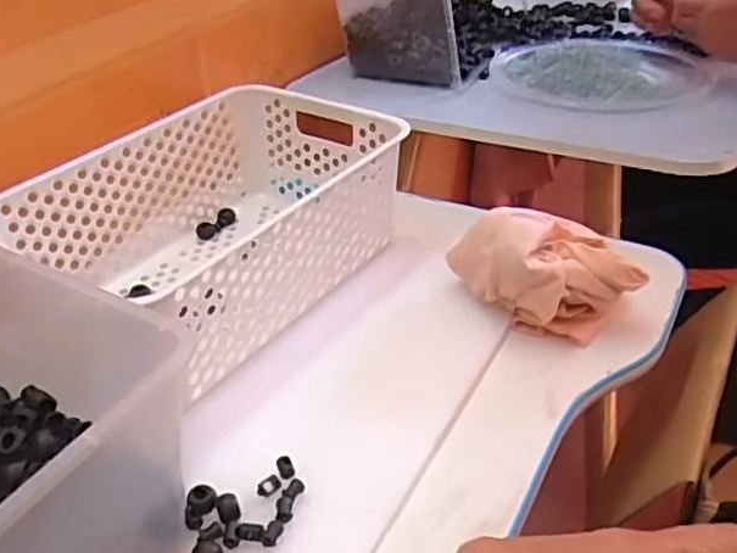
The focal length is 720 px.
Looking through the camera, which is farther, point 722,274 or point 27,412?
point 722,274

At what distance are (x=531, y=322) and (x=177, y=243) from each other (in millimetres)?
336

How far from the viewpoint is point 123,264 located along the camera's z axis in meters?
0.64

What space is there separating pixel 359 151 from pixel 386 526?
35.2 cm

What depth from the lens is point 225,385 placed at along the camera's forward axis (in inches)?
20.48

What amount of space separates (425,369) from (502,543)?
251 mm

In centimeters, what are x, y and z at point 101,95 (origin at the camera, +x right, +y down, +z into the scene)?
(-27.0, -18.3, 73.3)

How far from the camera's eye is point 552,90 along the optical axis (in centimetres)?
77.0

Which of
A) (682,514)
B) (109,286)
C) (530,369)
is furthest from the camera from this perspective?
(109,286)

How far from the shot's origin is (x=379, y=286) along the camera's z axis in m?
0.62

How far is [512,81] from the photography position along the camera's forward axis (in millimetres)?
815

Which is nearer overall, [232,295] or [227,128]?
[232,295]

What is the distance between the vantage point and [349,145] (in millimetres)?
670

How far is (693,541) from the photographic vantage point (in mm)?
295

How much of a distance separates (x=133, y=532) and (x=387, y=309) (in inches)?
10.96

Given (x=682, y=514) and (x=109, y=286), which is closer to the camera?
(x=682, y=514)

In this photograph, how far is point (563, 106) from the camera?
749 mm

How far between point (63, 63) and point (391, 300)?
14.48 inches

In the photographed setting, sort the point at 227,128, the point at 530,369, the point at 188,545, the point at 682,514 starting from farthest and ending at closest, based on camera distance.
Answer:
the point at 227,128 > the point at 530,369 > the point at 682,514 > the point at 188,545

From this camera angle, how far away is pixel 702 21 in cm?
73.4

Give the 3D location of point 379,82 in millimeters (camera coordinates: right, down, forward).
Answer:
(13, -232, 862)

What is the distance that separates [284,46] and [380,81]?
0.423ft

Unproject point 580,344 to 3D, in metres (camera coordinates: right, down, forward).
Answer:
(0.163, 0.052, 0.556)
